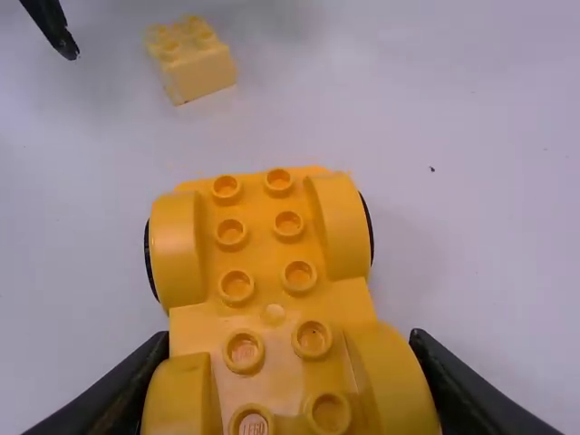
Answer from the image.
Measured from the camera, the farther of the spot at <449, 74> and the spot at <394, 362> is the spot at <449, 74>.
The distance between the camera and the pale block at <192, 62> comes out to 15.8 cm.
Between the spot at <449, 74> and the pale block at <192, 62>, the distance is 12.3 cm.
